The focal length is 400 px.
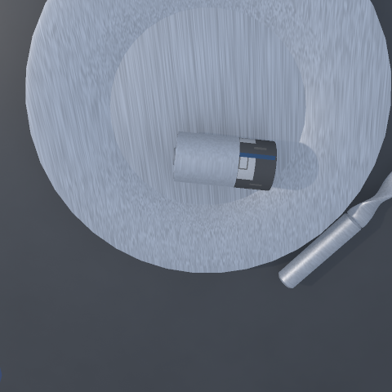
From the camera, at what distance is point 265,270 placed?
25.1 cm

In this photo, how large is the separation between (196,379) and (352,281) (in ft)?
0.43

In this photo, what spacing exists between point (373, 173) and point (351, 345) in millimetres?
126

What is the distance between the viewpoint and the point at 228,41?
0.645 feet

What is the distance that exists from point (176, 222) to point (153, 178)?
2.9 cm

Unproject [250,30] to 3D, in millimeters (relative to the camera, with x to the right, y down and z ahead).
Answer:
(27, -81, 194)

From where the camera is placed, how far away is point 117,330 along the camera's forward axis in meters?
0.27

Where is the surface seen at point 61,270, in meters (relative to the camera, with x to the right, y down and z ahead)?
(-0.085, 0.047, 0.253)

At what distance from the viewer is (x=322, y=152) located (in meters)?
0.21

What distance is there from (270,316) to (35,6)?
0.23m

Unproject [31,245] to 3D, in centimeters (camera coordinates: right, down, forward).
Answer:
(-10.1, 3.0, 24.7)

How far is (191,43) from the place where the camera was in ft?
0.65

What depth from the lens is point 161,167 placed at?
222 millimetres

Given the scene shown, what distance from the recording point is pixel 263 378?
0.28 metres

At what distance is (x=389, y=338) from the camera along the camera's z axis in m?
0.27

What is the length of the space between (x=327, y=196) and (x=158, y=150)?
96mm

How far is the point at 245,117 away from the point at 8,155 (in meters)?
0.13

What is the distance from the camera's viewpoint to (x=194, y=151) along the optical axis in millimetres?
193
